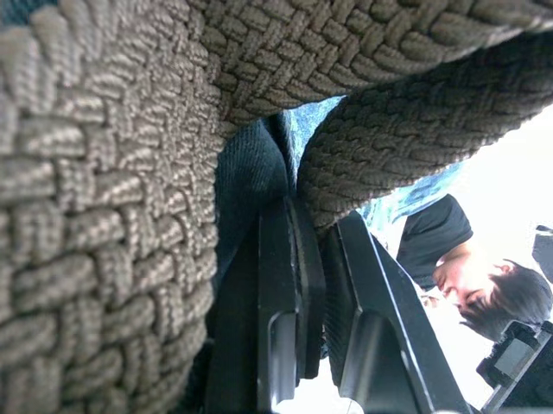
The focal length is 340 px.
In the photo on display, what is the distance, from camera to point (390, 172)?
67 millimetres

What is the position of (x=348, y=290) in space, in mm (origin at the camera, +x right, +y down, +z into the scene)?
(13, 15, 62)

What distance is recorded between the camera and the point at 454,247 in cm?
91.0

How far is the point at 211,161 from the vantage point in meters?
0.064

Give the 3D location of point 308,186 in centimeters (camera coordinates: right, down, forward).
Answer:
(0.8, -0.5, 8.0)

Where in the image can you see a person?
(466,268)

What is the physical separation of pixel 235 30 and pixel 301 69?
14mm

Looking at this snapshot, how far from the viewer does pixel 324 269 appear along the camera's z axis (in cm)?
7.0

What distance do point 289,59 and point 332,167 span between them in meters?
0.025

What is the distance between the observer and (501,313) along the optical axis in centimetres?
81.8

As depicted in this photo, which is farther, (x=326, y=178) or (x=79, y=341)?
(x=326, y=178)

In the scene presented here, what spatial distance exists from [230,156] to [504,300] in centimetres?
97.4

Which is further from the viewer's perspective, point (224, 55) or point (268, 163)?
point (268, 163)

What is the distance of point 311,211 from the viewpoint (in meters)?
0.077

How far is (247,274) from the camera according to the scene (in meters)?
0.065

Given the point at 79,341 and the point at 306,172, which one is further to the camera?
the point at 306,172

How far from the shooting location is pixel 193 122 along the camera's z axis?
61 millimetres
